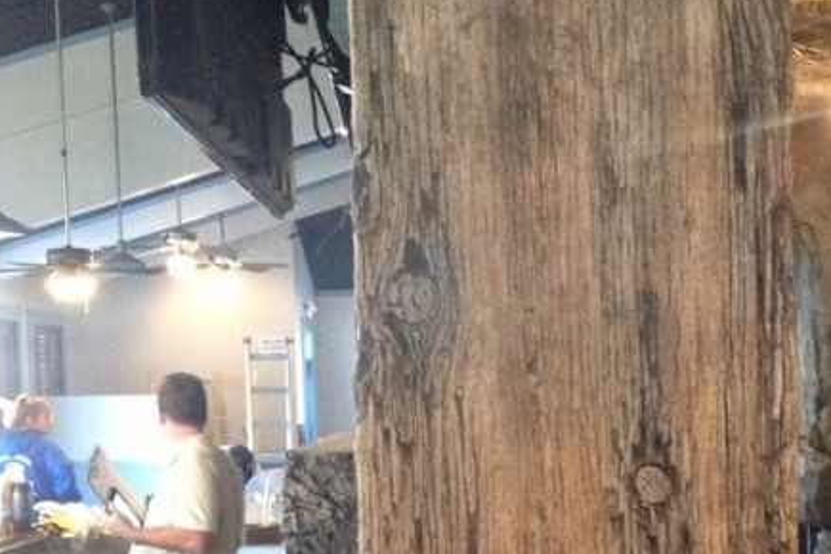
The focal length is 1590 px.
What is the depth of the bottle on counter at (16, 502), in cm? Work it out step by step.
Opposite edges: (14, 460), (18, 534)
Actual size ≈ 36.3 cm
Apparent size = √((18 − 14)² + (534 − 460)²) = 74 px
Depth = focal length × actual size / apparent size = 1590 × 36.3 / 74 = 780.0 cm
